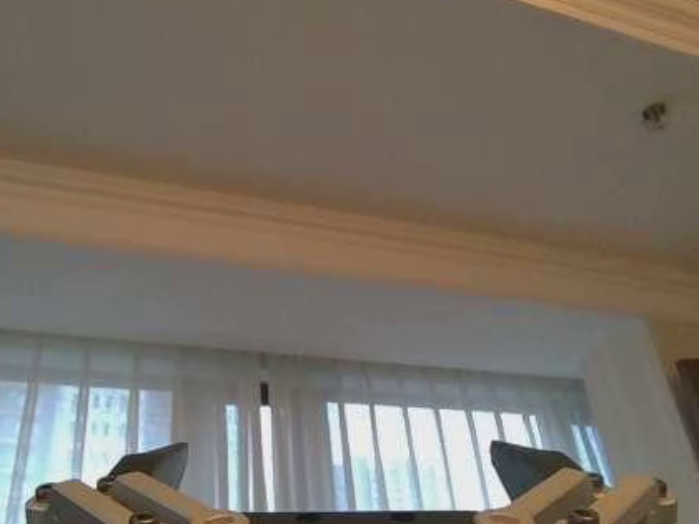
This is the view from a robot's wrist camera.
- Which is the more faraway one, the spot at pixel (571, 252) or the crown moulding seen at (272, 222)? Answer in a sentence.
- Of the pair the spot at pixel (571, 252) and the crown moulding seen at (272, 222), the one farther out is the spot at pixel (571, 252).
